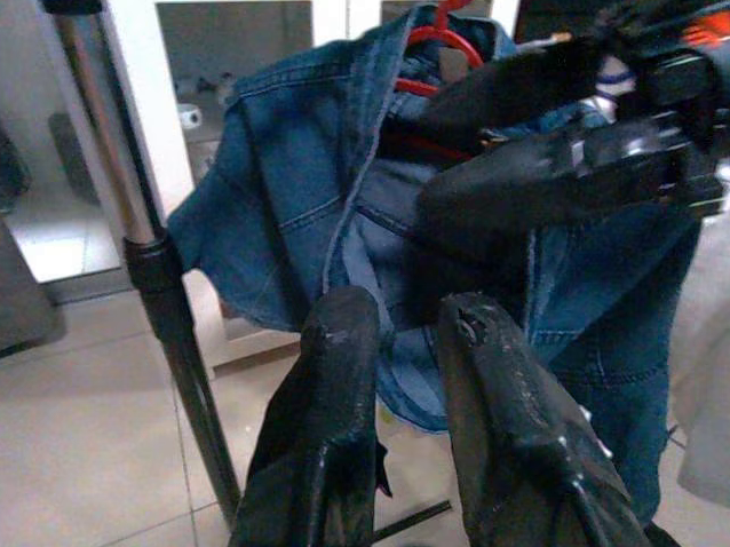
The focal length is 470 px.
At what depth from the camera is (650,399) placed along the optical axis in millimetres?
341

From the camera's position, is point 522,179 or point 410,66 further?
point 410,66

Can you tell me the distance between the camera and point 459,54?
0.27 metres

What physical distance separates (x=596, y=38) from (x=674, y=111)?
0.05 metres

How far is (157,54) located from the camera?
692 mm

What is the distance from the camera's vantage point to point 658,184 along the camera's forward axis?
0.510 ft

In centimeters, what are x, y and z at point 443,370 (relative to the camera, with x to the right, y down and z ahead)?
(1.5, 1.8, 8.8)

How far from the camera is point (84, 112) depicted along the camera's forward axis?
0.22 m

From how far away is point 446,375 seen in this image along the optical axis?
0.09 m

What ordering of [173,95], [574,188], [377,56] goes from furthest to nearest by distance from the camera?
[173,95] → [377,56] → [574,188]

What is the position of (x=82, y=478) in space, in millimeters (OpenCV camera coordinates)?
(-525, 383, 871)

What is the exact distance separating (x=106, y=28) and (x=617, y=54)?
212 mm

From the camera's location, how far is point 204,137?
832 millimetres

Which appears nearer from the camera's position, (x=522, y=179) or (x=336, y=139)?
(x=522, y=179)

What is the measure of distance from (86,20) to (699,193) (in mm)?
244

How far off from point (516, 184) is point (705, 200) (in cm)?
6.3

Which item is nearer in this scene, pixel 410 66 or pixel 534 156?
pixel 534 156

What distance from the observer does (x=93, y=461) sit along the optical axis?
0.89m

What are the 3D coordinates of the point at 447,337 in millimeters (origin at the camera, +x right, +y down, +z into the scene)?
(15, 11, 83)

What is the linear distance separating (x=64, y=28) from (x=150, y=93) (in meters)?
0.58

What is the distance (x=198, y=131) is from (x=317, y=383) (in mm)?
851

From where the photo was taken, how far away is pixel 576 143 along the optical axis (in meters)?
0.15

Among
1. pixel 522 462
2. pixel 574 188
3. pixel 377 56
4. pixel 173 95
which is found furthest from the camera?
pixel 173 95
